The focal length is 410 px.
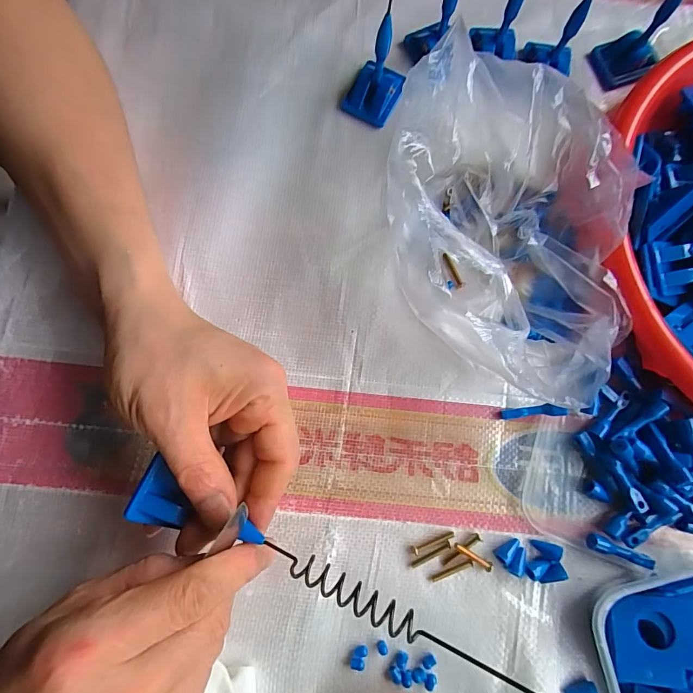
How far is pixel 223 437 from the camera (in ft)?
0.727

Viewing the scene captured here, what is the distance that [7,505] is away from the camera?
0.793 feet

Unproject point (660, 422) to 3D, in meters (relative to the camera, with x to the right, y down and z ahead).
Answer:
(0.191, 0.047, 0.251)

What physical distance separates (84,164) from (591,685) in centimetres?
39.9

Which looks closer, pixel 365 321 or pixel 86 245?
pixel 86 245

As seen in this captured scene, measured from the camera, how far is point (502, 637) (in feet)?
0.773

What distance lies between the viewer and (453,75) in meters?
0.264

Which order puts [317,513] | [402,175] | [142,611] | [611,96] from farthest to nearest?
[611,96], [317,513], [402,175], [142,611]

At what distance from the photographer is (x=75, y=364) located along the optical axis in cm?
26.0

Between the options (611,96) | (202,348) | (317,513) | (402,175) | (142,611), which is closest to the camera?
(142,611)

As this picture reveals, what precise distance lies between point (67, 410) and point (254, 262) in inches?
5.81

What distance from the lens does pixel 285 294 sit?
274 millimetres

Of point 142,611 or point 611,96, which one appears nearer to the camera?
point 142,611

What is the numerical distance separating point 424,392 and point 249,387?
0.117 meters

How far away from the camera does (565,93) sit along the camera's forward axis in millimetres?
235

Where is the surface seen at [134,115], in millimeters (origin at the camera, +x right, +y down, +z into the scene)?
(-153, -167, 296)

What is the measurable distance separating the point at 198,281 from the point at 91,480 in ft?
0.446

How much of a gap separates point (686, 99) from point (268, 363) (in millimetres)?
347

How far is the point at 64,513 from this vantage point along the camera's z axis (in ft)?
0.797

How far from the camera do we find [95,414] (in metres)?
0.253

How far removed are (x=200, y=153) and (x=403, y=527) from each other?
28.4 centimetres

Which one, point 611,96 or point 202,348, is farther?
point 611,96

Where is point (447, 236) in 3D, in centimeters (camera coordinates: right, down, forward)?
(5.4, -5.8, 22.0)
